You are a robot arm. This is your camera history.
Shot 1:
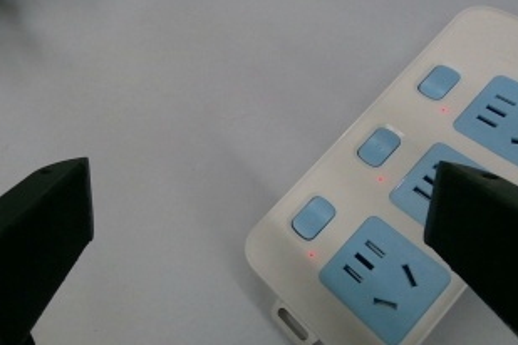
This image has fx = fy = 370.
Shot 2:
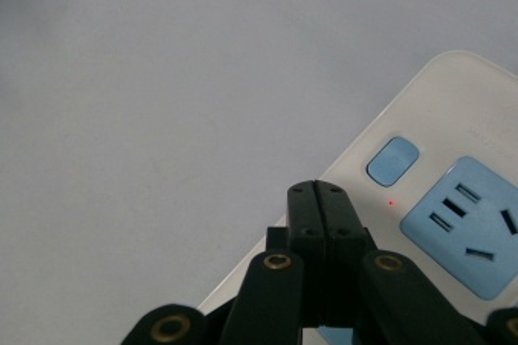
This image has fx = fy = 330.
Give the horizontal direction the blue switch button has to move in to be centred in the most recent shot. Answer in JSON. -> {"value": "left"}
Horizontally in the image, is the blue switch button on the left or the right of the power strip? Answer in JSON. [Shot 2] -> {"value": "left"}
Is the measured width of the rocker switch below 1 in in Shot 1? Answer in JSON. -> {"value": true}
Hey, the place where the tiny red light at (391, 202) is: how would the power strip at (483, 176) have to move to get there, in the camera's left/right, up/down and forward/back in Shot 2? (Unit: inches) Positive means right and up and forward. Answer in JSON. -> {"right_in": -1.1, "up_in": -0.3, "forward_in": 0.2}
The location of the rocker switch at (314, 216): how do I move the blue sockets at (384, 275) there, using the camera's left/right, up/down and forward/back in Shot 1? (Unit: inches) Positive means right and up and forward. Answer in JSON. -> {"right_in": -0.9, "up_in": 0.7, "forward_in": 0.6}
